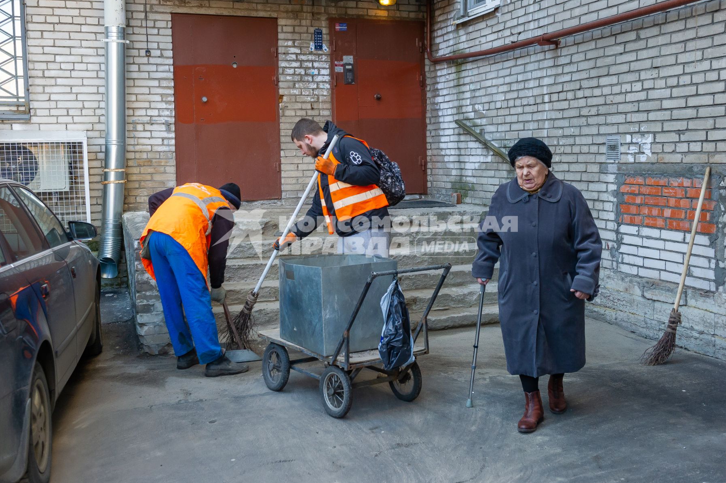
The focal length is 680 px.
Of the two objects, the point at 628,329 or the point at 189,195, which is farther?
the point at 628,329

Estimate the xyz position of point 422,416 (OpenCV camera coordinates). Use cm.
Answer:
(37, 108, 424)

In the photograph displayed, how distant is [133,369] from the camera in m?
5.30

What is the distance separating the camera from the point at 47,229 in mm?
4471

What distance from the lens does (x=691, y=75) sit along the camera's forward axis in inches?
213

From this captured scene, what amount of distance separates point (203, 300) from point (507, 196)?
228 cm

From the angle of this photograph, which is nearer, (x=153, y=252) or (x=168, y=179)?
(x=153, y=252)

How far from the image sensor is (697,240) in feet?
17.8

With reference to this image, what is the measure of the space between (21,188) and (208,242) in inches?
51.1

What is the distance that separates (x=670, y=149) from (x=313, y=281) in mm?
3313

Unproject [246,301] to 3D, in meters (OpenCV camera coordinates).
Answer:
(-0.97, 0.50, 5.70)

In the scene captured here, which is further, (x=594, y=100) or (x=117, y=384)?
(x=594, y=100)

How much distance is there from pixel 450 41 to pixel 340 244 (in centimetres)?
454

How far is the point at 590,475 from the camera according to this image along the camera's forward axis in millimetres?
3414

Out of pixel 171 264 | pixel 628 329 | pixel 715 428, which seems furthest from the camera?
pixel 628 329

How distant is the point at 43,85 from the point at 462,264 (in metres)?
4.99

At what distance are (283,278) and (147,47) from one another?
15.0ft

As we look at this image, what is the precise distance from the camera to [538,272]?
3.91m

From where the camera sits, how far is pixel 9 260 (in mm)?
3363

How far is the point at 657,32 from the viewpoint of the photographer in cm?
568

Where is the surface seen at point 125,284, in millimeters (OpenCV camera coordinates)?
(-2784, 510, 8026)

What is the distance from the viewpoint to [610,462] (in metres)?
3.55

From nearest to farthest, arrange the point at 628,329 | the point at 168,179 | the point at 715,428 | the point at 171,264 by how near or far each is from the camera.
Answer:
the point at 715,428 < the point at 171,264 < the point at 628,329 < the point at 168,179
